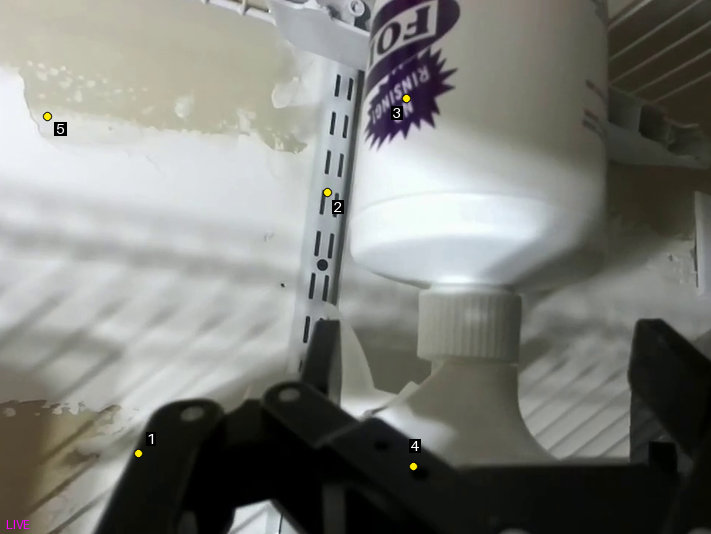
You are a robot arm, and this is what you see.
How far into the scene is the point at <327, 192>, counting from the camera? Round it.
About 42cm
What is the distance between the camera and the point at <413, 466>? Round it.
About 9cm
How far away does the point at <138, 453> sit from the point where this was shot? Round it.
About 10cm
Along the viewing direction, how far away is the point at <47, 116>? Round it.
About 37cm
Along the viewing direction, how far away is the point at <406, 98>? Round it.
About 15cm
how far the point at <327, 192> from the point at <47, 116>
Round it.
About 19cm
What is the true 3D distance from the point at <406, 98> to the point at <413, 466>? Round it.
About 10cm
